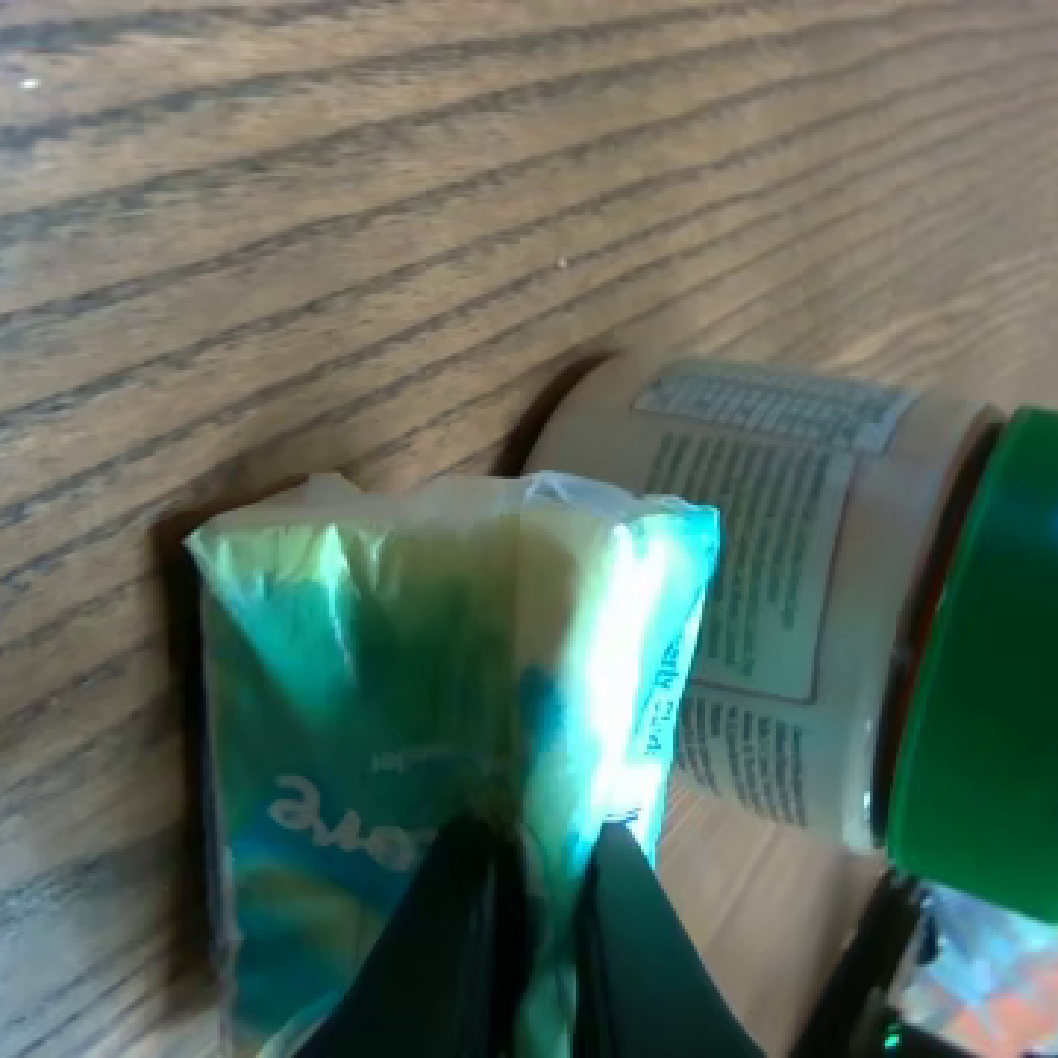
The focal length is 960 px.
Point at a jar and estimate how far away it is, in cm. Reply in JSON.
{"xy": [962, 539], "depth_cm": 11.2}
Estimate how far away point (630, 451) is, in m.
0.136
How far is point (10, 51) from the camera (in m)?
0.074
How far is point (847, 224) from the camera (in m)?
0.242
